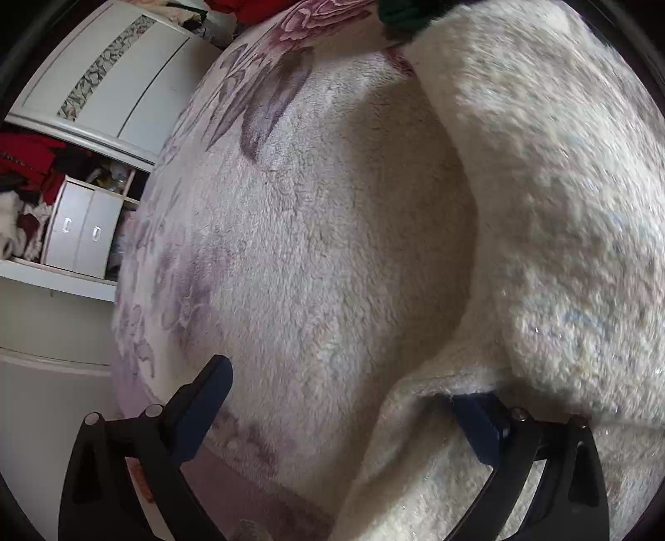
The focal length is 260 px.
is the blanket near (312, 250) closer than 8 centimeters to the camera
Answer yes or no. no
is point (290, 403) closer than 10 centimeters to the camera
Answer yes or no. no
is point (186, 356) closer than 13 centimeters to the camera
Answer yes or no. no
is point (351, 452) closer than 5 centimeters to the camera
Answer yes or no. no
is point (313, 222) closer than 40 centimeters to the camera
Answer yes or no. yes
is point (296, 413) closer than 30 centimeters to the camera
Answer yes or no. yes
